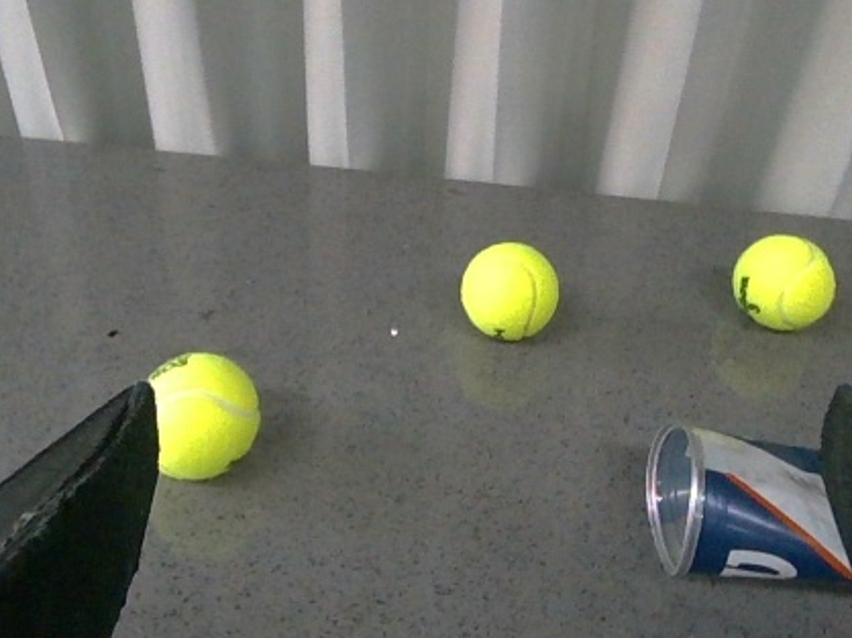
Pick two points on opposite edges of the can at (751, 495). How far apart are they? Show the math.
Physical size ≈ 6.5 cm
Endpoints: (747, 575), (754, 441)
Size in the image = √((754 − 747)² + (575 − 441)²) = 134 px
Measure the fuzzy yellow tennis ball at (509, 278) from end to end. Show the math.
Physical size ≈ 6.4 cm
Endpoints: (509, 243), (509, 339)
Size in the image = 339 − 243 = 96 px
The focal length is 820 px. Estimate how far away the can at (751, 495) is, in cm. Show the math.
Distance from the camera = focal length × physical size ÷ size in the image = 820 × 6.5 ÷ 134 = 39.8 cm
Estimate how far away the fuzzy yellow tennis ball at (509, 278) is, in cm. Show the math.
Distance from the camera = focal length × physical size ÷ size in the image = 820 × 6.4 ÷ 96 = 54.7 cm
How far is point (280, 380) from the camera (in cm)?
52.1
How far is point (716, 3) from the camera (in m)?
0.66
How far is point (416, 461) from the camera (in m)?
0.47
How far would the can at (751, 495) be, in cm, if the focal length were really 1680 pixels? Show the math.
Distance from the camera = focal length × physical size ÷ size in the image = 1680 × 6.5 ÷ 134 = 81.5 cm
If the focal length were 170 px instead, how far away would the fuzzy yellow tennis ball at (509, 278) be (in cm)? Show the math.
Distance from the camera = focal length × physical size ÷ size in the image = 170 × 6.4 ÷ 96 = 11.3 cm
